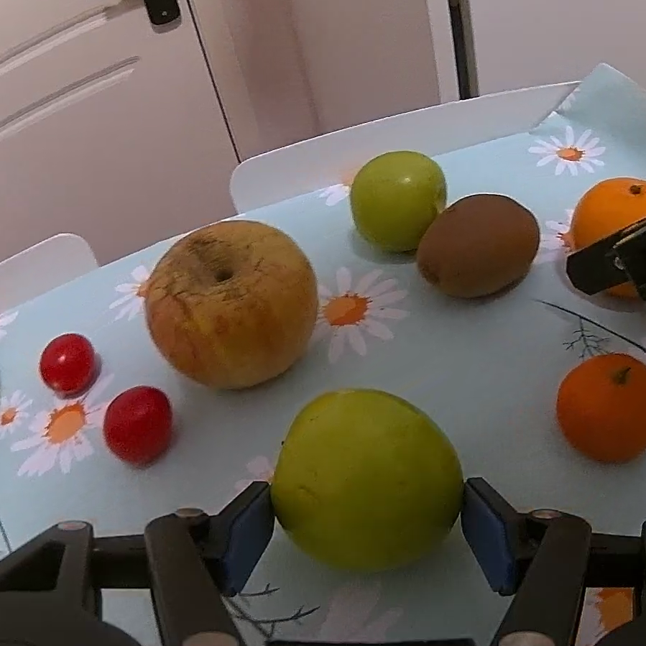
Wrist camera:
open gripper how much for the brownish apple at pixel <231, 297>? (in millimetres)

71 millimeters.

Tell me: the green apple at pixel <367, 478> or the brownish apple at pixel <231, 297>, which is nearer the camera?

The green apple.

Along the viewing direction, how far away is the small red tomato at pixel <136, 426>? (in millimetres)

202 millimeters.

